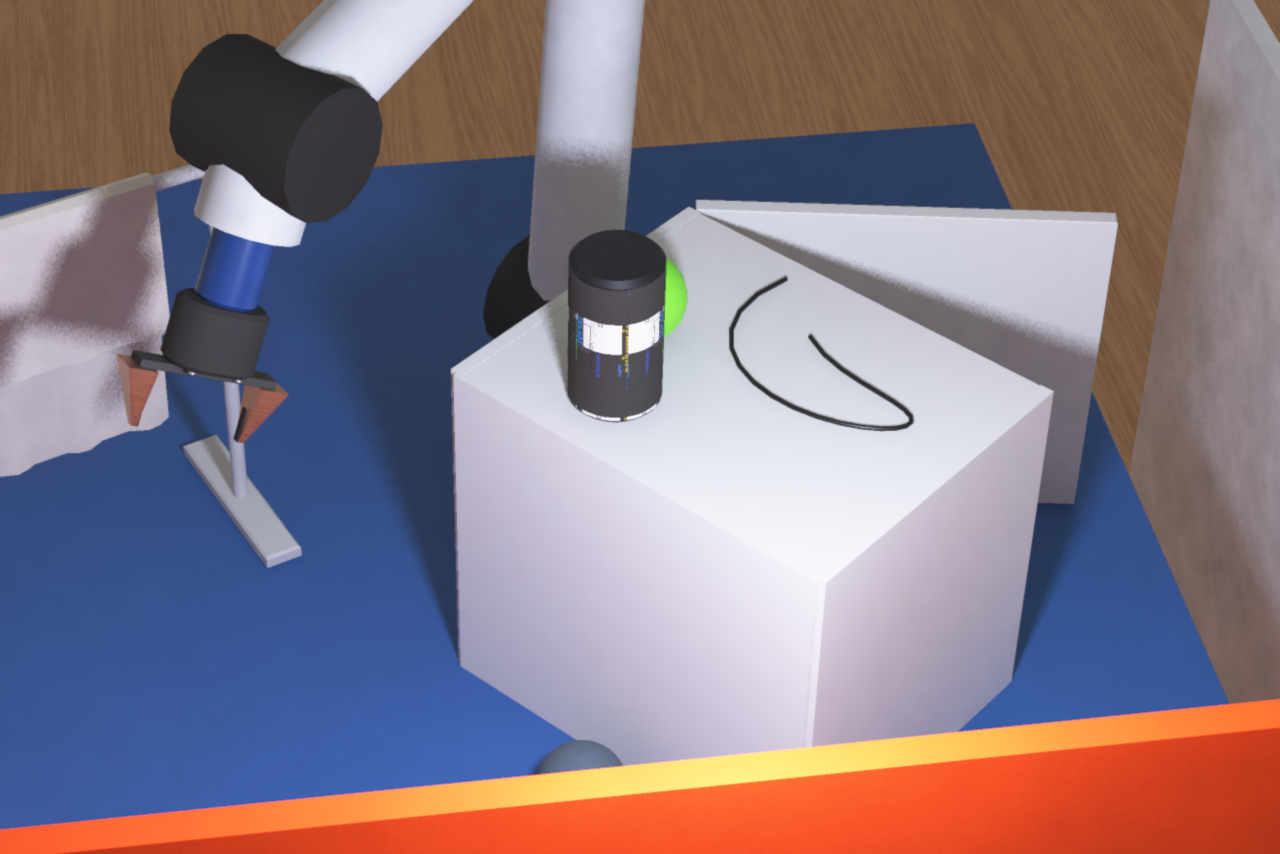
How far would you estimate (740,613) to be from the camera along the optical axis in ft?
6.405

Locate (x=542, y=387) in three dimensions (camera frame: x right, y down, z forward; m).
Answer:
(-0.068, -0.028, 2.029)

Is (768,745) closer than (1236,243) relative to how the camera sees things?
Yes

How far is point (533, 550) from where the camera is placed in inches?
81.84

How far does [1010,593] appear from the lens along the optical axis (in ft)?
7.023

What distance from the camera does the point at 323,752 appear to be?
7.050ft

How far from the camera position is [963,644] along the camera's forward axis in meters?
2.112

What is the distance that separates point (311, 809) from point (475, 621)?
27.42 inches

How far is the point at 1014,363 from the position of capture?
7.494ft

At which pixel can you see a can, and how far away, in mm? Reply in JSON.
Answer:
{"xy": [616, 325], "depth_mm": 1942}

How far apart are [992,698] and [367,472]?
0.553 m

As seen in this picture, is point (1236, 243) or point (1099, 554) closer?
point (1099, 554)

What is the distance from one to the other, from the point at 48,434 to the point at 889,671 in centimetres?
67.9

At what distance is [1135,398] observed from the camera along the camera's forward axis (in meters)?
3.840

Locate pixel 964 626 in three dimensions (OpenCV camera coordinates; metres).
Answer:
(0.235, 0.144, 2.099)

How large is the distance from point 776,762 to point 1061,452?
88.3 centimetres

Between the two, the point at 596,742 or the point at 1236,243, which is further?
the point at 1236,243

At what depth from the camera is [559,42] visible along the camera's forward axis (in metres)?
2.147
